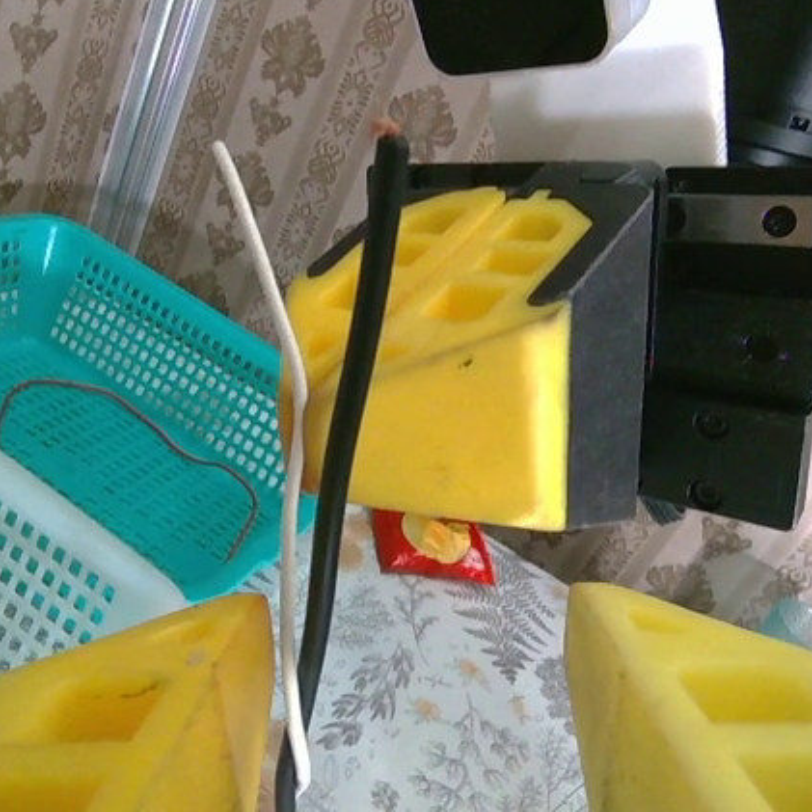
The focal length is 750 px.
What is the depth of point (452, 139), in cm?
67.0
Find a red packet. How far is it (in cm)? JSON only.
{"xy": [413, 542], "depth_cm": 60.9}
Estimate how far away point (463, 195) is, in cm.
14.2
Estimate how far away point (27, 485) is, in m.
0.36
